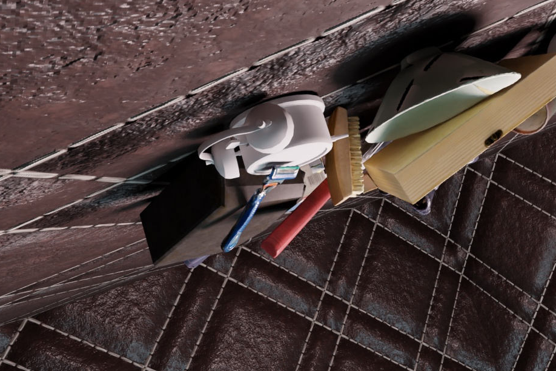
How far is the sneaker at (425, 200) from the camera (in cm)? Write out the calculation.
Edge pixels: (363, 153), (430, 211)
True size across the view ≈ 15.5 cm
Size in the image = √((430 − 363)² + (211 − 153)²) = 89 px
Focal length ≈ 560 px
Distance from the camera = focal length × true size ÷ size in the image = 560 × 15.5 ÷ 89 = 97.5 cm
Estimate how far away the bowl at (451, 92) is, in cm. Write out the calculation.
Edge pixels: (366, 142), (510, 70)
True size across the view ≈ 17.0 cm
Size in the image = √((510 − 366)² + (142 − 70)²) = 161 px
Distance from the camera = focal length × true size ÷ size in the image = 560 × 17.0 ÷ 161 = 59.1 cm
